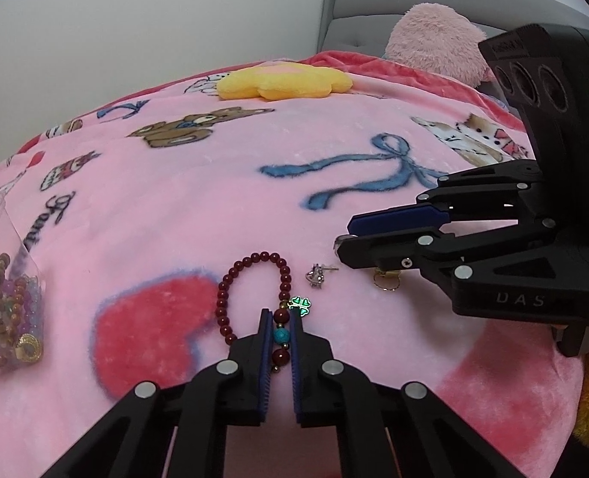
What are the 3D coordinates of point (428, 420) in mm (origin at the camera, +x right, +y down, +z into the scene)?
(37, 48, 51)

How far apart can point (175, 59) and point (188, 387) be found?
52.16 inches

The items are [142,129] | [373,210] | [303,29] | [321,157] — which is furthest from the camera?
[303,29]

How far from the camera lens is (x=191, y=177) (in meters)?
0.23

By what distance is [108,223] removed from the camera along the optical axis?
0.580ft

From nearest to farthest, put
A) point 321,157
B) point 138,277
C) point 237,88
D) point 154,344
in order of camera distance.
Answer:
point 154,344 → point 138,277 → point 321,157 → point 237,88

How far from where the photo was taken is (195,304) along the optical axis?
127 mm

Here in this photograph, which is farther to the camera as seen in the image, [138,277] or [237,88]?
[237,88]

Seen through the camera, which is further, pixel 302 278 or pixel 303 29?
pixel 303 29

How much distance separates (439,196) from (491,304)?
8.0 centimetres

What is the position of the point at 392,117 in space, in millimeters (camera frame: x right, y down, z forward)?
(152, -191, 358)

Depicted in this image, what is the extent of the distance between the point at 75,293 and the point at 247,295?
0.12 metres

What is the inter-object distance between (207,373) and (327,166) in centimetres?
21.3

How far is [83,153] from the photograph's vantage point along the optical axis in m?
0.31

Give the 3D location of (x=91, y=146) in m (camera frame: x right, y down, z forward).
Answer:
(-0.344, -0.166, 0.333)

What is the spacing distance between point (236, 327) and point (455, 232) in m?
0.17

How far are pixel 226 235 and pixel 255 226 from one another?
0.02 metres

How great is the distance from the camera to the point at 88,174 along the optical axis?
0.25 metres

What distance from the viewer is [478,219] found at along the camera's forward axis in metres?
0.13

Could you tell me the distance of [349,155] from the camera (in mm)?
264

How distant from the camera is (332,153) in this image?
0.27 m

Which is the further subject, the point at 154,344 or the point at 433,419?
the point at 154,344

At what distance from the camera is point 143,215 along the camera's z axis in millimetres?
184
